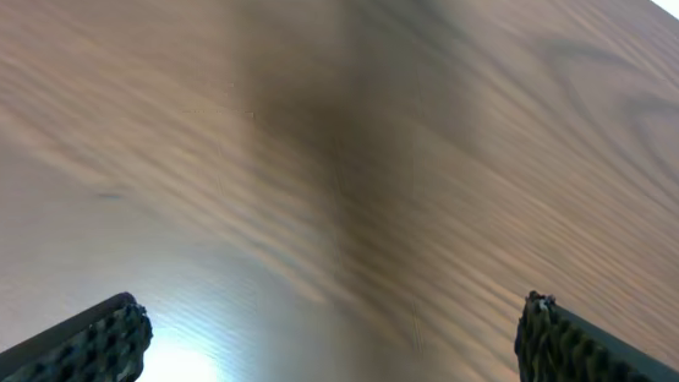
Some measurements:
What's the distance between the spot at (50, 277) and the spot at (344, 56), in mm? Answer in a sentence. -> Going straight from the spot at (50, 277) to the spot at (344, 56) covers 235 millimeters.
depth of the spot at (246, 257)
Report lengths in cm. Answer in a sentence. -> From where the picture was taken, the spot at (246, 257) is about 25.9 centimeters away.
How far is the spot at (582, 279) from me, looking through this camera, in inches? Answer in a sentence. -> The spot at (582, 279) sits 12.0 inches from the camera.
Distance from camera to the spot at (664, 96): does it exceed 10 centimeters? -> yes
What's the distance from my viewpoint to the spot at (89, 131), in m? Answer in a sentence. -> From where the picture was taken, the spot at (89, 131) is about 0.246 meters away.
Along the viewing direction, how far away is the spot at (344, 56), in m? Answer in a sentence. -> The depth of the spot at (344, 56) is 0.283 meters.
